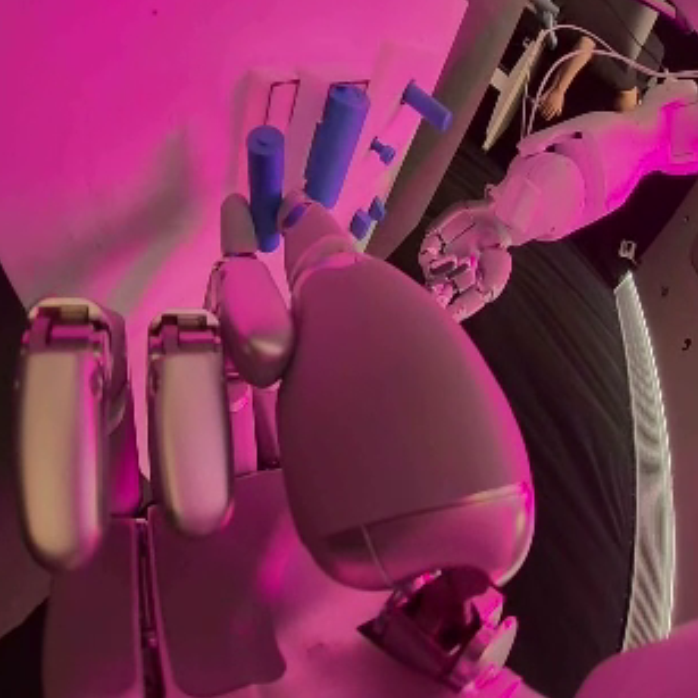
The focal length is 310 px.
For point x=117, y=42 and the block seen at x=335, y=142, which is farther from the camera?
The block seen at x=335, y=142
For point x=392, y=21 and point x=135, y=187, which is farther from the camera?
Point x=392, y=21
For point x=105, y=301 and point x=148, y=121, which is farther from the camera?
Point x=105, y=301
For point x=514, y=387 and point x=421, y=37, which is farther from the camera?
Point x=514, y=387
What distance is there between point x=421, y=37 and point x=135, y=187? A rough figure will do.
About 24 cm
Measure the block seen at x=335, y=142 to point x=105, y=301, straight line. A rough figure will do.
About 13 cm
